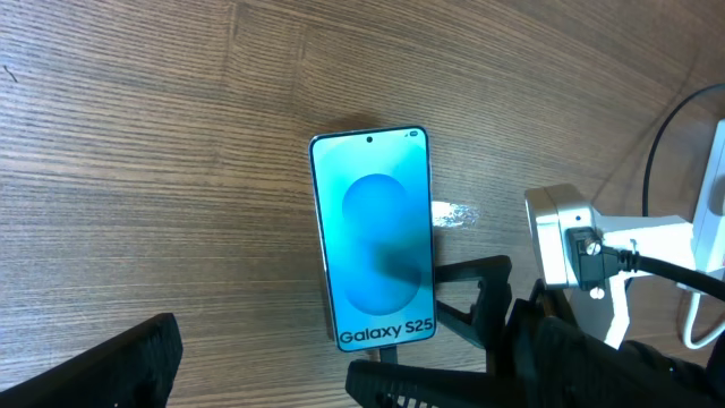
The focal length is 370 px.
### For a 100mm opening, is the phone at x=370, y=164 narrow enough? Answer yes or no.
yes

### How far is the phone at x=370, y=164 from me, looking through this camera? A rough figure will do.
0.20m

